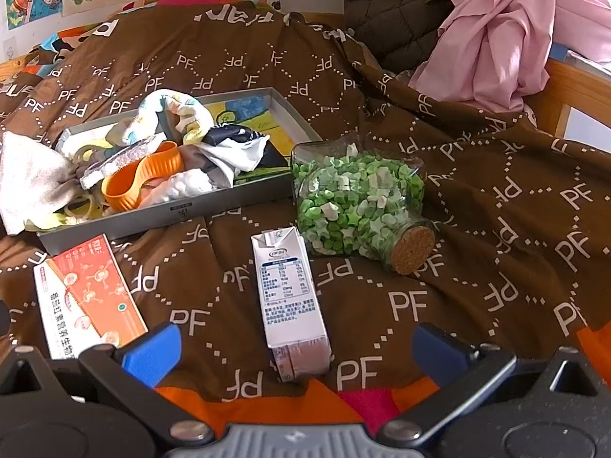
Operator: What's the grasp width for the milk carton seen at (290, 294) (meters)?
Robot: Best guess: 0.039 m.
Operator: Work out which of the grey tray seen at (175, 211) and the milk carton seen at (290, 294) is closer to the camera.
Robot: The milk carton sits closer.
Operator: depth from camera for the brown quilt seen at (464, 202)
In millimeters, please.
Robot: Maybe 328 mm.
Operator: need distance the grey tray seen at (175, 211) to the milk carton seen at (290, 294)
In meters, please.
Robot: The distance is about 0.186 m.
